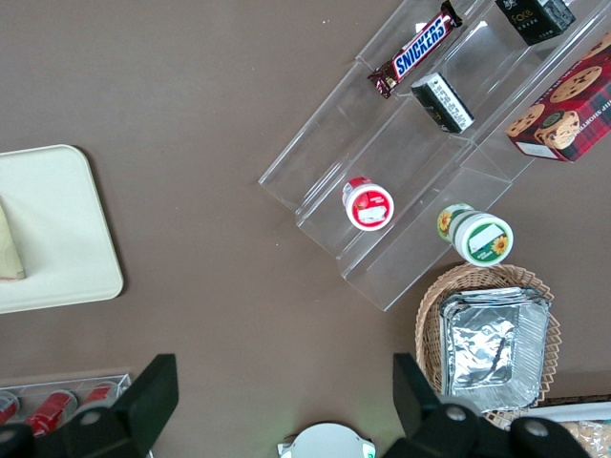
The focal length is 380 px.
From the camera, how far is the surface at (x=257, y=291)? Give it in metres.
roughly 0.632 m
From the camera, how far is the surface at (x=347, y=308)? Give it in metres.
roughly 0.647 m
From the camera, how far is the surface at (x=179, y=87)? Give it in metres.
roughly 0.540 m
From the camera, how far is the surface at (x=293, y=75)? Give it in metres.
roughly 0.541 m
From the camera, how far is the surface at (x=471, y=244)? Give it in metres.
roughly 0.384 m
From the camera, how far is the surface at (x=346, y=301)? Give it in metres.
roughly 0.643 m
